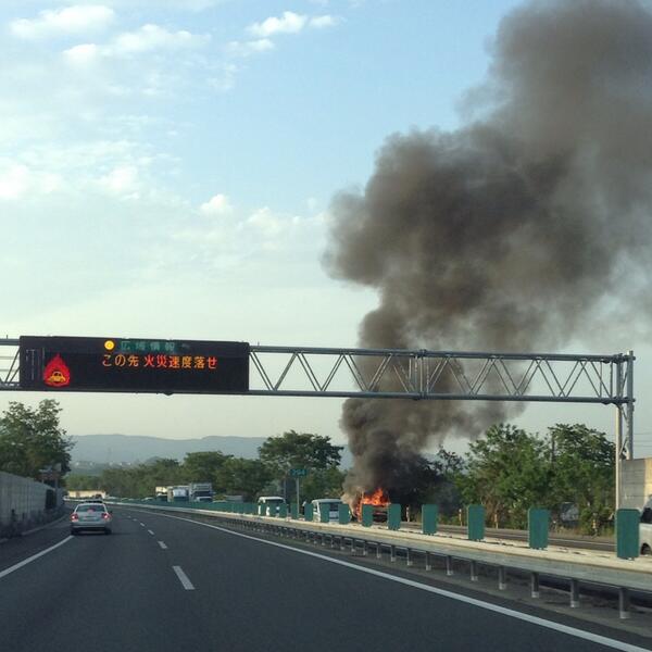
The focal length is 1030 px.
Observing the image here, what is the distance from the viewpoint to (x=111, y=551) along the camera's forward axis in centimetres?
2805

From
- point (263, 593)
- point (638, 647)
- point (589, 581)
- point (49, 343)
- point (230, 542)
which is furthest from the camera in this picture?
point (49, 343)

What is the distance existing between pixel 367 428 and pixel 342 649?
5065 centimetres

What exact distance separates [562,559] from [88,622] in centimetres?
594

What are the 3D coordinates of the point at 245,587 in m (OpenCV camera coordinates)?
(-1.26, 4.07, 16.06)

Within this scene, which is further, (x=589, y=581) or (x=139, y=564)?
(x=139, y=564)

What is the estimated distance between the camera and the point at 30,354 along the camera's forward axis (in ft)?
131

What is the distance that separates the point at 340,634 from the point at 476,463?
59.7m

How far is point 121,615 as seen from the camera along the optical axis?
494 inches

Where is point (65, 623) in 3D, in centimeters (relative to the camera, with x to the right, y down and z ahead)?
(-300, 343, 1190)

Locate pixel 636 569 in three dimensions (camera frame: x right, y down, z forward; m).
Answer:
(3.38, 2.66, 11.26)

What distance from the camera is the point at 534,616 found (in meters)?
12.2

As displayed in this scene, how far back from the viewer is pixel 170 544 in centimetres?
3070

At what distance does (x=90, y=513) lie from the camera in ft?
135

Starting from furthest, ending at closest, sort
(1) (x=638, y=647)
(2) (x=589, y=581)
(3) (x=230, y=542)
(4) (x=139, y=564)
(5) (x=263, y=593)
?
1. (3) (x=230, y=542)
2. (4) (x=139, y=564)
3. (5) (x=263, y=593)
4. (2) (x=589, y=581)
5. (1) (x=638, y=647)

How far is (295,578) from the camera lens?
58.6 feet

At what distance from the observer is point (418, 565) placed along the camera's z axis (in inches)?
841

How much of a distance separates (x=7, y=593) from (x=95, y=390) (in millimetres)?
24253

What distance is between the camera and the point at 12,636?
10.8m

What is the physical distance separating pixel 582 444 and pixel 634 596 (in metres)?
66.0

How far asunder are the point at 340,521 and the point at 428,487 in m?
31.4

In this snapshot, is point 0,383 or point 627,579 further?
point 0,383

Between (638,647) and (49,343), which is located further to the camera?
(49,343)
